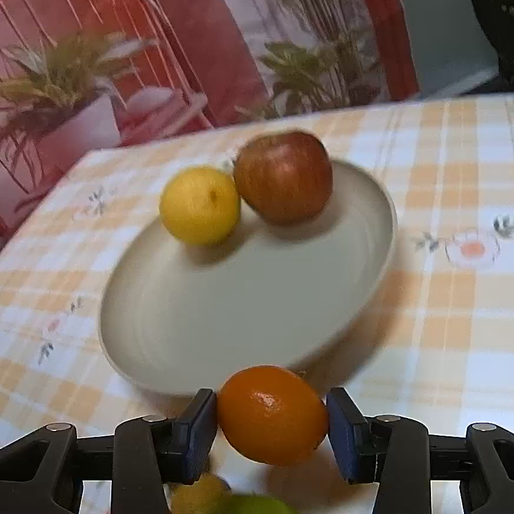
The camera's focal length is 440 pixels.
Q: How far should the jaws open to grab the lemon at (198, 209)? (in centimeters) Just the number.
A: 5.5
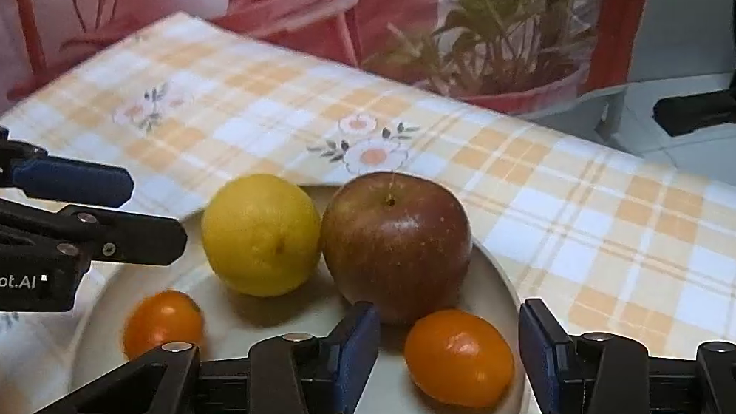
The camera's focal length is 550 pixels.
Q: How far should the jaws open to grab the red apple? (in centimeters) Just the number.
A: 6.1
